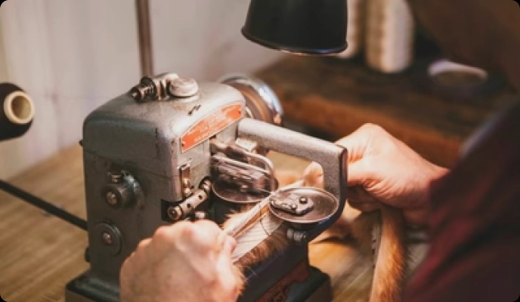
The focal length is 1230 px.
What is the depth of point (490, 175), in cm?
98.2
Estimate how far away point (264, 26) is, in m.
1.22
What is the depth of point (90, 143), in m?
1.23
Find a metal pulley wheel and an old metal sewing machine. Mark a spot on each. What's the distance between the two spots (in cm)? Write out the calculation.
Metal pulley wheel: pixel (256, 98), depth ≈ 135.4 cm
Old metal sewing machine: pixel (200, 177), depth ≈ 122.1 cm
Gap across the image ≈ 10.1 cm
Depth gap = 135.4 - 122.1 = 13.3 cm
Straight-line distance = √(gap across the image² + depth gap²) = √(10.1² + 13.3²) = 16.7 cm
